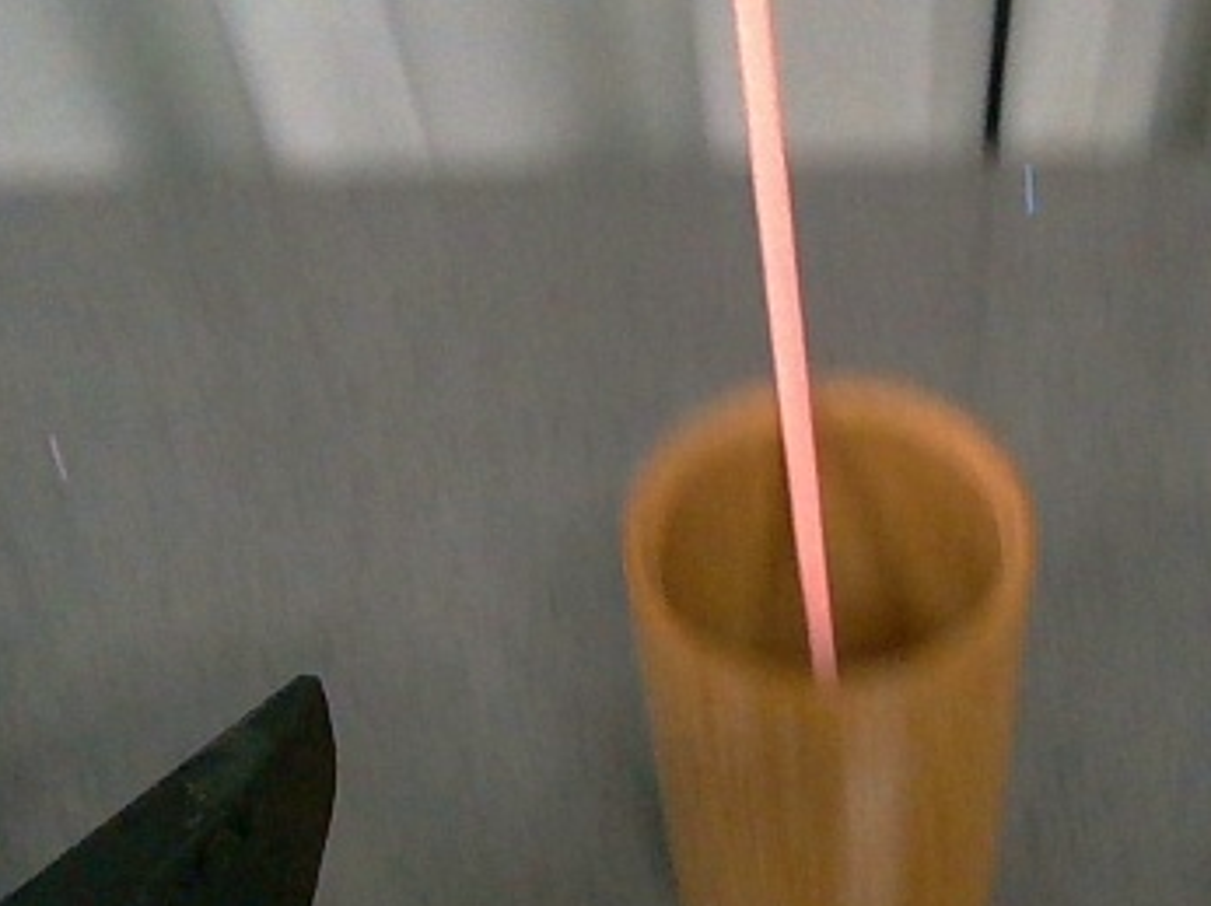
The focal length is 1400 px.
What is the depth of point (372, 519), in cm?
45.4
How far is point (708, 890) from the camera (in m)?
0.310
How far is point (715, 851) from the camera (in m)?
0.294
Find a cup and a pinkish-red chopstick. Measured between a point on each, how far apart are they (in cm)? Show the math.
Cup: at (831, 809), depth ~ 26.4 cm
Pinkish-red chopstick: at (761, 64), depth ~ 27.2 cm
Offset in the image plane ~ 14.4 cm
Depth offset = 27.2 - 26.4 = 0.8 cm
Total distance = sqrt(offset in the image plane**2 + depth offset**2) = sqrt(14.4**2 + 0.8**2) = 14.4 cm
